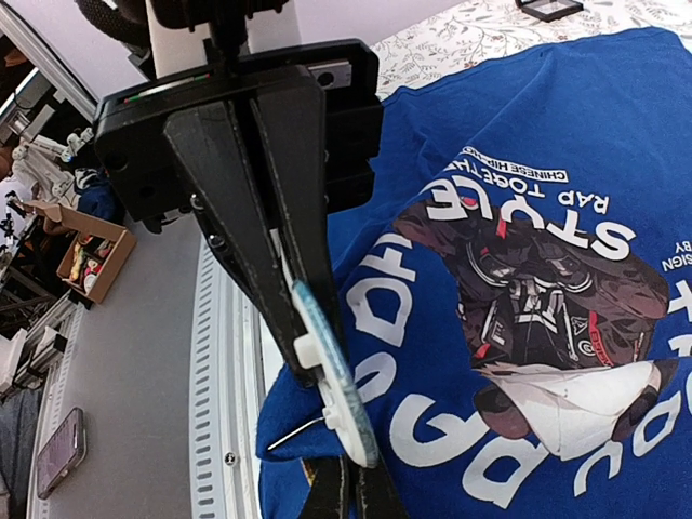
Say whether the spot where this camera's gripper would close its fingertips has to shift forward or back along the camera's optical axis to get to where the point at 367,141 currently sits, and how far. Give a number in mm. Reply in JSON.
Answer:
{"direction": "forward", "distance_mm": 45}

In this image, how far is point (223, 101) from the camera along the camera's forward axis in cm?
9.5

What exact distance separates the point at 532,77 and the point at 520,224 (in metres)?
0.21

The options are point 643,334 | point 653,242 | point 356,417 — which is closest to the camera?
point 356,417

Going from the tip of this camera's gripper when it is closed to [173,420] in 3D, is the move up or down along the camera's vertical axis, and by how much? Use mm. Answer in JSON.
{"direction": "down", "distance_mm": 97}

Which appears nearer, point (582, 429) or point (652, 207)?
point (582, 429)

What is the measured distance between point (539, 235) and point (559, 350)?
3.15 inches

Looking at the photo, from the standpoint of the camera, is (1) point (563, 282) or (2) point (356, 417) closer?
(2) point (356, 417)

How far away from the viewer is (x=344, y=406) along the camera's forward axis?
0.07 m

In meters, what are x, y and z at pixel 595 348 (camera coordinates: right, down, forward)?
(0.133, 0.049, 0.163)

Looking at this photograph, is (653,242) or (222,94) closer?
(222,94)

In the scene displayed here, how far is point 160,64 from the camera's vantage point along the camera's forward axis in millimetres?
100

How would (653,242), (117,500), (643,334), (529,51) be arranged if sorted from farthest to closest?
(529,51) → (117,500) → (653,242) → (643,334)

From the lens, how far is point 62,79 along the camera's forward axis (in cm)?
48.0

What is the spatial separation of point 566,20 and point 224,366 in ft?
1.88

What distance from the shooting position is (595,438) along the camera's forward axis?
0.10 metres

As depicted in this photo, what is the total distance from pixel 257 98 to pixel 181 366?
310 mm

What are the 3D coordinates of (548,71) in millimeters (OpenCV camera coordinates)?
(208, -193, 311)

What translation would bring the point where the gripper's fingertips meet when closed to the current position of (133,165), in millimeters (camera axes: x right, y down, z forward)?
(-68, -81, 6)

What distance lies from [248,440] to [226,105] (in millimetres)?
238

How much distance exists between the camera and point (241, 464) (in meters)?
0.23

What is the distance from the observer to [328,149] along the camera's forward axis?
137mm

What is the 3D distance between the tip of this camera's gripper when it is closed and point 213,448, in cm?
21.7

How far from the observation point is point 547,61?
1.047 feet

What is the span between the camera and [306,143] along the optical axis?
0.09m

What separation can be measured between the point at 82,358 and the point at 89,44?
540 millimetres

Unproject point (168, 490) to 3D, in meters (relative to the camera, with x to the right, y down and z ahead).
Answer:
(-0.154, 0.200, 0.247)
